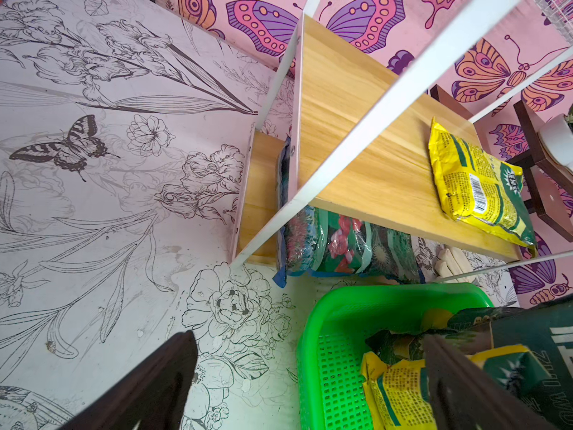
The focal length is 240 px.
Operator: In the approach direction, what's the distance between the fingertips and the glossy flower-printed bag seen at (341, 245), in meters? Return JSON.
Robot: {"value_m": 0.180}
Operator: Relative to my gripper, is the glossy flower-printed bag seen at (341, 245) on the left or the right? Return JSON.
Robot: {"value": "right"}
